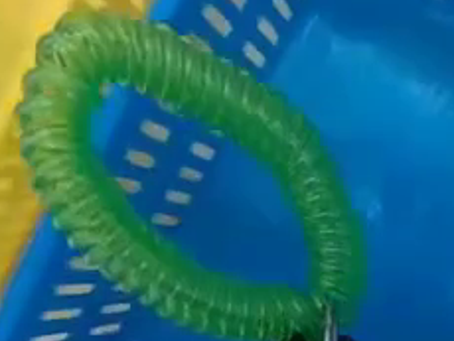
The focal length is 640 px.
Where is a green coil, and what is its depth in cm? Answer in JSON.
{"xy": [101, 50], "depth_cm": 9.7}
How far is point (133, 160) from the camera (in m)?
0.14
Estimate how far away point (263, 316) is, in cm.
10.4
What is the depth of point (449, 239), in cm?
17.0
